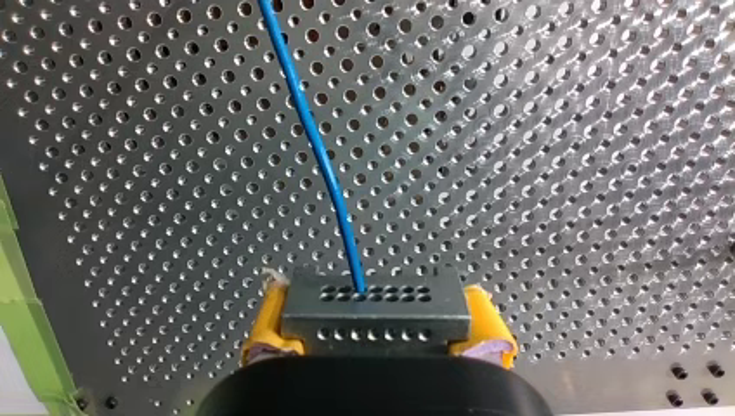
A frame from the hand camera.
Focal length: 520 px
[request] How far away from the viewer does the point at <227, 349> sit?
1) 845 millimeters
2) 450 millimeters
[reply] 2) 450 millimeters
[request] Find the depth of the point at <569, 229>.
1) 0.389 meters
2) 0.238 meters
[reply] 1) 0.389 meters
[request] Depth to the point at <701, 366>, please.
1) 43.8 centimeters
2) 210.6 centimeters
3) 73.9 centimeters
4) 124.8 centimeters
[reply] 1) 43.8 centimeters
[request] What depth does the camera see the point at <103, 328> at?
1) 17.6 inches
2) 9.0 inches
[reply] 1) 17.6 inches
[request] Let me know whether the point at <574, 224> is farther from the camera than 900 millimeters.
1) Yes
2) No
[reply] 2) No
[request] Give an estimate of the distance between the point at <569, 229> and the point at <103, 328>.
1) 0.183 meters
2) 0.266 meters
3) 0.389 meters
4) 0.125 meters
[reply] 3) 0.389 meters
